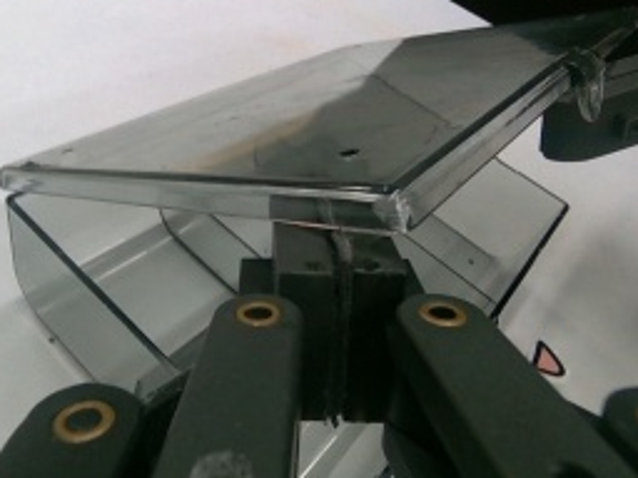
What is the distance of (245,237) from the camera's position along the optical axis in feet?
0.726

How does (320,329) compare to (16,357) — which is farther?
(16,357)

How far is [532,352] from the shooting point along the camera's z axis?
23.6 centimetres

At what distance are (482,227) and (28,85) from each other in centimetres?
22.9

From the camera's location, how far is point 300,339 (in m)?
0.068

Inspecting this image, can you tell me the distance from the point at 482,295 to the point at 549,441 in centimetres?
19.9

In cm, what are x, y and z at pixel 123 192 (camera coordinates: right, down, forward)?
(-4.3, -1.0, 11.4)

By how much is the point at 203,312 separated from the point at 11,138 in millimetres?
117

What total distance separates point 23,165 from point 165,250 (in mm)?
69

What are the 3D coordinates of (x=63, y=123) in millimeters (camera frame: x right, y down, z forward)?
(-117, -53, 234)

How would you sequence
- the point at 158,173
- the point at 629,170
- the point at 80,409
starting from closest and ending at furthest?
the point at 80,409, the point at 158,173, the point at 629,170

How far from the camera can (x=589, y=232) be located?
1.043 feet

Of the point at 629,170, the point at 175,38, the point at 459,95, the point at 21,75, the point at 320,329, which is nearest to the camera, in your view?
the point at 320,329

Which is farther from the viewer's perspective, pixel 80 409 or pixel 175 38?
pixel 175 38

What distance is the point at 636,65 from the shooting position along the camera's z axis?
0.183 metres

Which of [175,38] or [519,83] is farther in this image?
[175,38]

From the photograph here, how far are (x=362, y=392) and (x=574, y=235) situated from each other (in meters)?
0.263

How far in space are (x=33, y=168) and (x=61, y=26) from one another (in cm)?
19.0

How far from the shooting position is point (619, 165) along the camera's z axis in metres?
0.394

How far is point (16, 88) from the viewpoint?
239 millimetres

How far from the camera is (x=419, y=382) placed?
0.069 m

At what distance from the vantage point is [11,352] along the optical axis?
157 mm

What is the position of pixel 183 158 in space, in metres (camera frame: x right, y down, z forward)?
(-0.031, -0.019, 0.122)
